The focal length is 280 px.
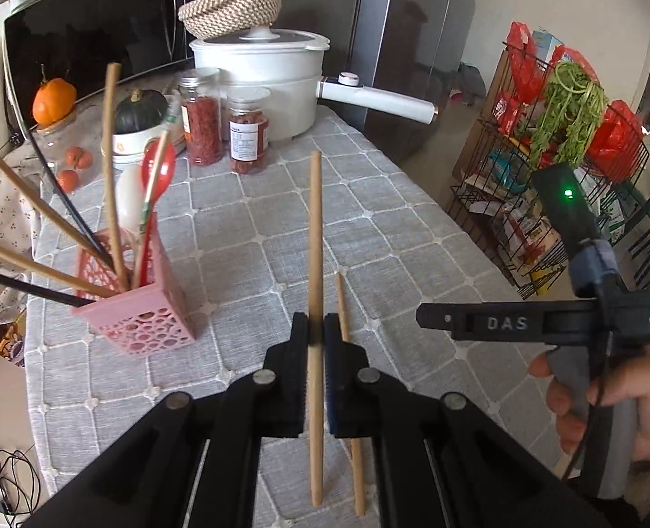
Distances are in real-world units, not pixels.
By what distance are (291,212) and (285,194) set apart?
35 millimetres

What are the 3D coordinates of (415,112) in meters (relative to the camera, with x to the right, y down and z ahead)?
(0.155, -0.252, 0.403)

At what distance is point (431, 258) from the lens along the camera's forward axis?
1.069 feet

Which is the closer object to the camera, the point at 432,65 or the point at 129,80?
the point at 129,80

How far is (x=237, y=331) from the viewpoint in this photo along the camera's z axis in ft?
0.797

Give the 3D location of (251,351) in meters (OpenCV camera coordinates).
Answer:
(-0.064, 0.077, 0.234)

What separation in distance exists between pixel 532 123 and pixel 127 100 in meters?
0.677

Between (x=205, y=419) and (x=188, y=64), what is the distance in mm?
678

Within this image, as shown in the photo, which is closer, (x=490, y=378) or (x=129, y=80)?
(x=490, y=378)

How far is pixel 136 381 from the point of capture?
0.193 metres

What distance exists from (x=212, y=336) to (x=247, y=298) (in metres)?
0.052

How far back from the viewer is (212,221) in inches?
12.50

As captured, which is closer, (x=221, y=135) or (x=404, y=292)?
(x=404, y=292)

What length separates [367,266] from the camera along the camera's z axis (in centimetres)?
30.9

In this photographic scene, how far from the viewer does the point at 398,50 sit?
483 mm

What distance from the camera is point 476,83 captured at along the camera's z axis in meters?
1.792

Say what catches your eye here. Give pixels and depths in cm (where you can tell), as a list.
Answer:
- red spoon (159,170): 15.2 cm
- wooden chopstick (314,219): 14.9 cm
- pink perforated utensil holder (144,310): 16.5 cm
- white pot (259,74): 31.5 cm
- wire rack (511,164)

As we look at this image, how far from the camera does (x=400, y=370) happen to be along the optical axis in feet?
0.777
